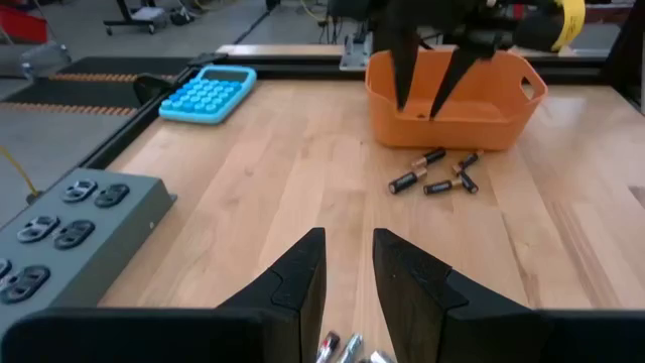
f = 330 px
If a point cloud filter discards everything nearer than a cutoff distance, which of the silver cylindrical battery at pixel 353,348 or the small silver-and-black cylindrical battery at pixel 399,185 could survive while the other is cut?

the small silver-and-black cylindrical battery

Which side of the small silver-and-black cylindrical battery at pixel 399,185 do I put my fingers on to slide it closer to the gripper, left or right, in the camera view?

right

Scrolling through this picture from its upper end, which of the small silver-and-black cylindrical battery at pixel 399,185 or the silver cylindrical battery at pixel 353,348 do you come across first?

the small silver-and-black cylindrical battery

